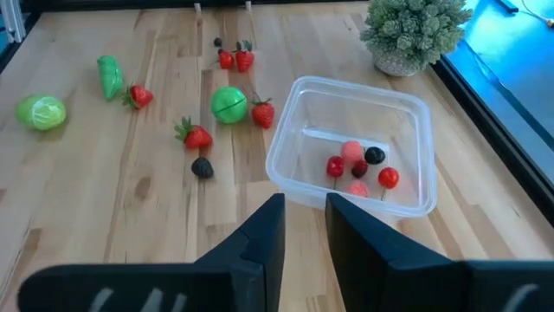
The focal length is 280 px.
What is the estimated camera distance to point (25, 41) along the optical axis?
1.628ft

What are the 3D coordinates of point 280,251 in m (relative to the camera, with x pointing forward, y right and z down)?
(0.081, 0.000, 0.027)

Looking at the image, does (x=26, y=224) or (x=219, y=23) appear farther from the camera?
(x=219, y=23)

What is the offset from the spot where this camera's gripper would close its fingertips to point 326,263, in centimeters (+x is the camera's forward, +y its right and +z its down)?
(18.3, 3.6, 9.0)

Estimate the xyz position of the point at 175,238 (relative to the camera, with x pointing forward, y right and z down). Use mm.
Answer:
(300, -113, 86)

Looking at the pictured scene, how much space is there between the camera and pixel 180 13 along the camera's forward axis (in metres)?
0.571

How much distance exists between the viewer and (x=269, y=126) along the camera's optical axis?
0.398 meters

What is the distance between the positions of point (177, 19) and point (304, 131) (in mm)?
374

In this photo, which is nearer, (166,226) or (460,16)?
(166,226)

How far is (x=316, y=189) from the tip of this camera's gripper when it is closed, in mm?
177

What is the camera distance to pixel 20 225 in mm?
301

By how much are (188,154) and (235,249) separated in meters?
0.322

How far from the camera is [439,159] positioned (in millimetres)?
377

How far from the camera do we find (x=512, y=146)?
0.376 m

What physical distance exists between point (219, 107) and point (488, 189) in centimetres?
35.9

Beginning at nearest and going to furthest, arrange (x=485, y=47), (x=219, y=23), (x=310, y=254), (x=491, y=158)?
(x=310, y=254)
(x=491, y=158)
(x=219, y=23)
(x=485, y=47)

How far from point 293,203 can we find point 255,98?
7.21 inches

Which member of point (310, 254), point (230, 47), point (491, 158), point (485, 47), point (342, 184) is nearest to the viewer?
point (310, 254)

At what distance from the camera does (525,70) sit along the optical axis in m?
1.952

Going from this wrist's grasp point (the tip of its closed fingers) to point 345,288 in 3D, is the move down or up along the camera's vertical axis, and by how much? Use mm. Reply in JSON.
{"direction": "down", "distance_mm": 20}

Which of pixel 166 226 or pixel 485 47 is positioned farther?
pixel 485 47

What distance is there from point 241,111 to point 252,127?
30mm

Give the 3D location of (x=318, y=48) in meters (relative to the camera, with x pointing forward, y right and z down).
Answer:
(0.519, 0.069, -0.202)

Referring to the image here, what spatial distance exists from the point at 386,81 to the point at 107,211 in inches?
17.50

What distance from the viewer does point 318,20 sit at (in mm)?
578

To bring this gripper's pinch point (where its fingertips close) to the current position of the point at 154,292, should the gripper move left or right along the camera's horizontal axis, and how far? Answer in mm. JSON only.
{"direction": "left", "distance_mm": 27}

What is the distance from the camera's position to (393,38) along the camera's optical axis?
0.404 meters
